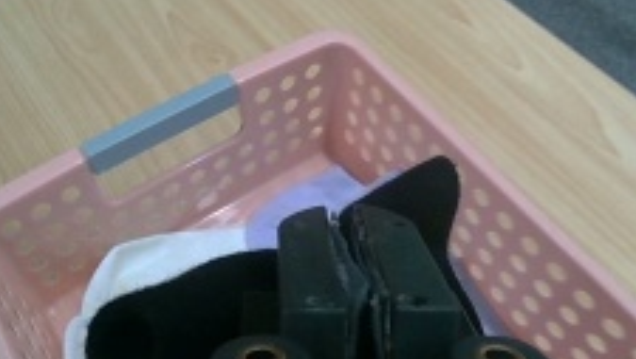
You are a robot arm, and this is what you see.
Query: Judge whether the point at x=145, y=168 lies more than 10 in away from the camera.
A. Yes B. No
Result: A.
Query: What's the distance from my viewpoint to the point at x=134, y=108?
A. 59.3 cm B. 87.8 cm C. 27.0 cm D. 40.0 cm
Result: D.
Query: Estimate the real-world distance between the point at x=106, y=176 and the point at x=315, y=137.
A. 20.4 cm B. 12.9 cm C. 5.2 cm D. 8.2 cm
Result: B.
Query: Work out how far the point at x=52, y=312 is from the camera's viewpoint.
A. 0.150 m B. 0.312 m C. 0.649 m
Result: B.
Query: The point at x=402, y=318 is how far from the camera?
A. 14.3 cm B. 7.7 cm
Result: B.
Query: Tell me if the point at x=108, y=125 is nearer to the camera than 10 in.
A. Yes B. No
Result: B.
